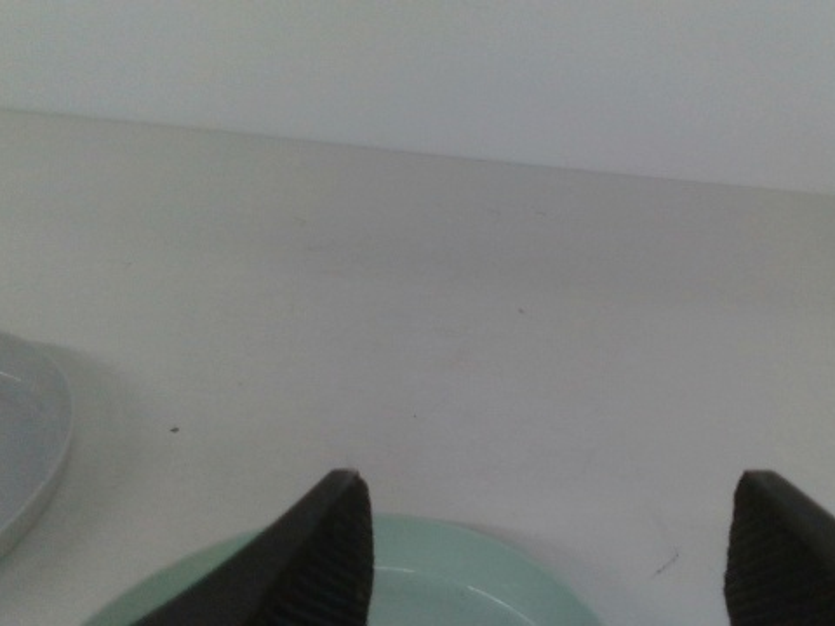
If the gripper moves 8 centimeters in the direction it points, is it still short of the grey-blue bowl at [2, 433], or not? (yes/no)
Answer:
yes
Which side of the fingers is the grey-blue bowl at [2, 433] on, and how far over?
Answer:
22.4 centimeters to the left
